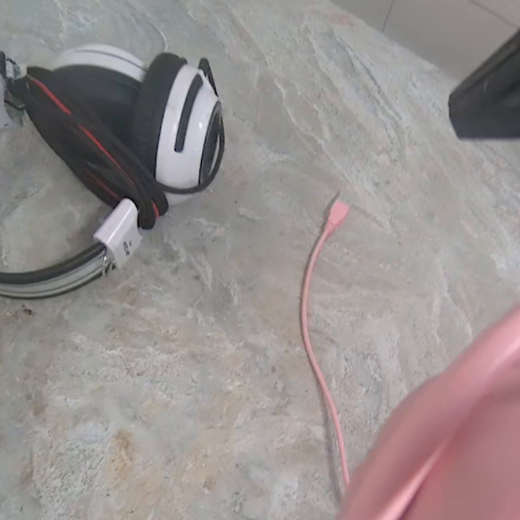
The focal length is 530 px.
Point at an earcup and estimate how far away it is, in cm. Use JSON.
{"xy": [168, 64], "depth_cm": 38.9}
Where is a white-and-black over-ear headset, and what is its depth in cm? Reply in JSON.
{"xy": [132, 124], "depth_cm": 38.1}
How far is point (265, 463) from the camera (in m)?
0.368
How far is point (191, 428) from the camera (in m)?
0.368
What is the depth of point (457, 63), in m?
0.691
